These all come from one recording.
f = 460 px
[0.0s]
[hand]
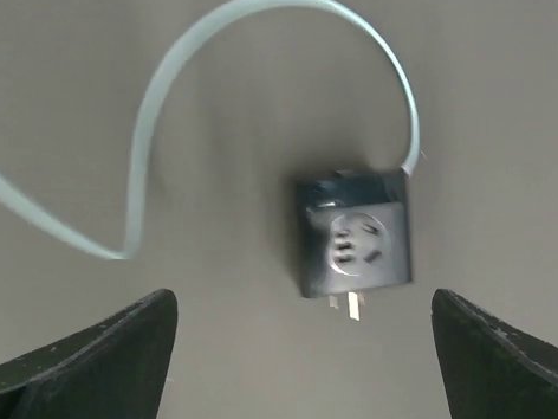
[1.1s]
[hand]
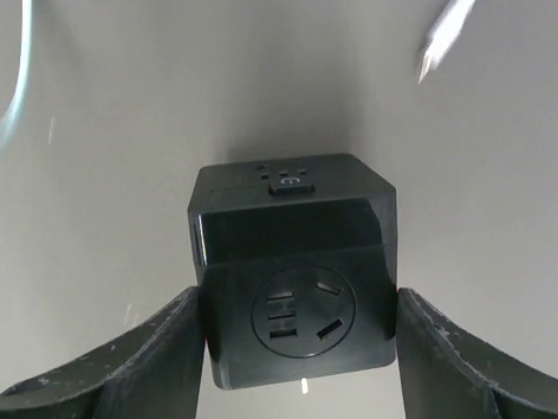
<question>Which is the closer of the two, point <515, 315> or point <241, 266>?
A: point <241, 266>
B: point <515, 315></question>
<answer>A</answer>
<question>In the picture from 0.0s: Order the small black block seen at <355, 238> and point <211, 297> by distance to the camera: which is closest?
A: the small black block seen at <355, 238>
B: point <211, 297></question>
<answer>A</answer>
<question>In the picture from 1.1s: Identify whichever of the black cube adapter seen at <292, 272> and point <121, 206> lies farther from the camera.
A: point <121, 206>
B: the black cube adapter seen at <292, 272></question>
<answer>A</answer>
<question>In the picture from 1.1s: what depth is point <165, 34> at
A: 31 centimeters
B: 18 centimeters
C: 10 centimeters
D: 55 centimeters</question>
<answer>B</answer>
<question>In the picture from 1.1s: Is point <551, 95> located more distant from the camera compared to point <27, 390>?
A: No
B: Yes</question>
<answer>B</answer>
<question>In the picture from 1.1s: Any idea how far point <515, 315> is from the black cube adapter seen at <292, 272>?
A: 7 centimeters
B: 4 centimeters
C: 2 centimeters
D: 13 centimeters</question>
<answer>D</answer>
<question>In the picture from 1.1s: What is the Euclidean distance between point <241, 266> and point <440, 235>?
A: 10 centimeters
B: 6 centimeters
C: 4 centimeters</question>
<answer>A</answer>
